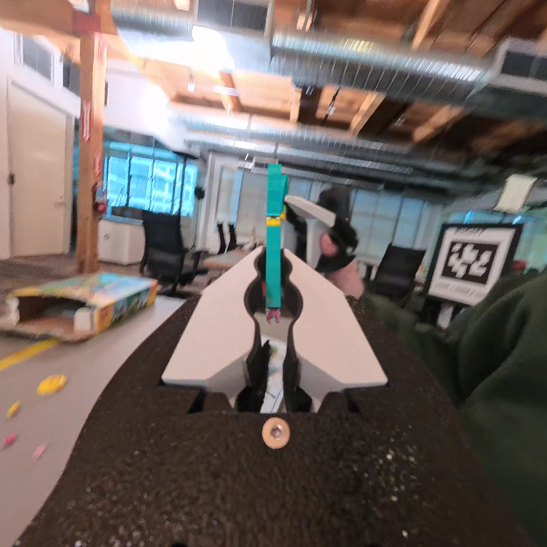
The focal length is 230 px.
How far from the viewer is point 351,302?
0.09 m

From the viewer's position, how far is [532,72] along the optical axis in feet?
6.71

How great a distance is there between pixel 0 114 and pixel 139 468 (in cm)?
507.8

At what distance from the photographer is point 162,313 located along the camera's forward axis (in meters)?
0.66

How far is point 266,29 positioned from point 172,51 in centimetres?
105.8

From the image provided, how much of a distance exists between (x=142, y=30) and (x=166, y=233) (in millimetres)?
1946

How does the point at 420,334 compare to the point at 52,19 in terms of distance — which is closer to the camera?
the point at 420,334

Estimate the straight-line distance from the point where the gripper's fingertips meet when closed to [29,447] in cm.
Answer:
35.3

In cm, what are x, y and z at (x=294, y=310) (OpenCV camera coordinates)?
(1.0, 1.7, 10.4)

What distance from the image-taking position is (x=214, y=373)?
0.07 metres

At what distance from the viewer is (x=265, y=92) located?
420.0 cm

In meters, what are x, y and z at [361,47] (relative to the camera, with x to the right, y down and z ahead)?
(0.806, -2.083, 2.112)

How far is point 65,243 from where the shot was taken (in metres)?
4.29

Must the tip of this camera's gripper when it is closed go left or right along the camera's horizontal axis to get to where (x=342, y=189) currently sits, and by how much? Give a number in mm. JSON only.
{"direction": "right", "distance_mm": 96}

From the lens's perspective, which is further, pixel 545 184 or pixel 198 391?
pixel 545 184

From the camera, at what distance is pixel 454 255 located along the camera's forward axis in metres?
0.88

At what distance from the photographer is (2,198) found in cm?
317.0

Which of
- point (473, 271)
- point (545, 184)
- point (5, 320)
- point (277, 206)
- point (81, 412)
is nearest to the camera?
point (277, 206)

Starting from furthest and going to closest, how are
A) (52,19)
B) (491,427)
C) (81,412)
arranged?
(52,19) > (81,412) > (491,427)

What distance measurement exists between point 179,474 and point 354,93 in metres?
5.05

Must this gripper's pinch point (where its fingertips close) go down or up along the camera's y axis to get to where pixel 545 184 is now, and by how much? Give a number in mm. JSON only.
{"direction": "up", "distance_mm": 1630}

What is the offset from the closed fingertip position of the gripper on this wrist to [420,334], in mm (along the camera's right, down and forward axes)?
(223, 107, 195)

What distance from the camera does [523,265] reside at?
2931 mm

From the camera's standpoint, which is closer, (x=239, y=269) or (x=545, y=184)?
(x=239, y=269)

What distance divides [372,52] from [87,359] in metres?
3.04

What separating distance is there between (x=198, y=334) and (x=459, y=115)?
4990 millimetres

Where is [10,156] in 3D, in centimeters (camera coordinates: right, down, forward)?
(-368.4, -163.9, 321.7)
